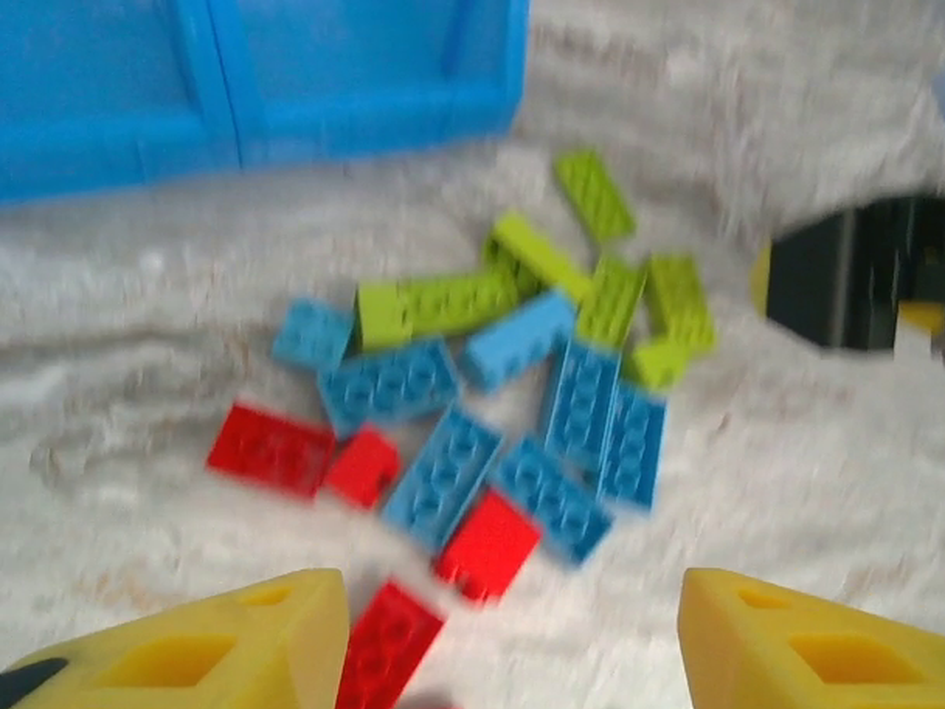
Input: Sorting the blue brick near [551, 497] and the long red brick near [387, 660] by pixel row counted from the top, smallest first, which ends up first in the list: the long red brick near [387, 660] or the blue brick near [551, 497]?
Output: the blue brick
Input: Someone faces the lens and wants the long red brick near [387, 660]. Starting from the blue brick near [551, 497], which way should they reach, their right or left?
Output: right
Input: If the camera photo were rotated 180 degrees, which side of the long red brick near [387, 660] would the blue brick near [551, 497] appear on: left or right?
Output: left
